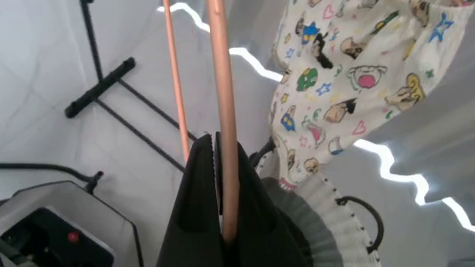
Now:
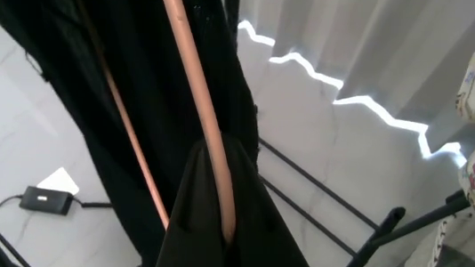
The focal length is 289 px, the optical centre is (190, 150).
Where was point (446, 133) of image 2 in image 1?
hidden
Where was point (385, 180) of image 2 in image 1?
[252, 125]
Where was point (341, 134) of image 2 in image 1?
[218, 83]
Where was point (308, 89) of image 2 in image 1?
[191, 38]
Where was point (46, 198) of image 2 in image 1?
out of view
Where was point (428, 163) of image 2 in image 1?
hidden
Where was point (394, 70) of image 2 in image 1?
[262, 23]
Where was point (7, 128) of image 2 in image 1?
out of view
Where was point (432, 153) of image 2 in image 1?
hidden
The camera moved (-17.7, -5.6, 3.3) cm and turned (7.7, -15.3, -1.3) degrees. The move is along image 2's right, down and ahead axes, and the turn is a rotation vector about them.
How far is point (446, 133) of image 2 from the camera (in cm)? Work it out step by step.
Same point in image 1: hidden, so can't triangulate
Depth ≈ 113.5 cm
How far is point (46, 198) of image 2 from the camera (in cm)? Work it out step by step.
Same point in image 1: out of view, so can't triangulate
Depth ≈ 120.1 cm
